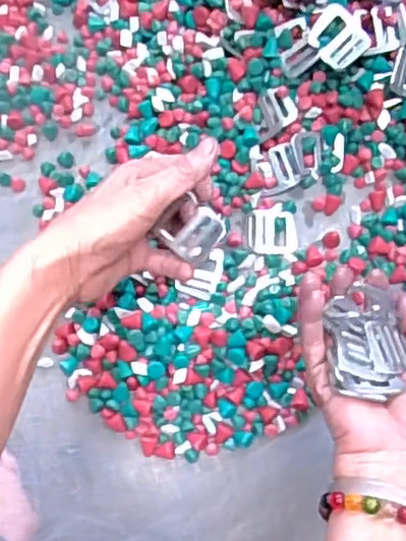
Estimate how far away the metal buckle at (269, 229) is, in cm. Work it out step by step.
Opposite edges: (247, 230), (297, 230)
Physical size ≈ 4.2 cm
Size in pixels = 297 − 247 = 50 px
Focal length ≈ 650 px
Depth = focal length × physical size ÷ size in pixels = 650 × 4.2 ÷ 50 = 54.6 cm
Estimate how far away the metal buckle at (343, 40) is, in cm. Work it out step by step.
Opposite edges: (320, 13), (357, 59)
Physical size ≈ 4.7 cm
Size in pixels = √((357 − 320)² + (59 − 13)²) = 59 px
Depth = focal length × physical size ÷ size in pixels = 650 × 4.7 ÷ 59 = 51.8 cm
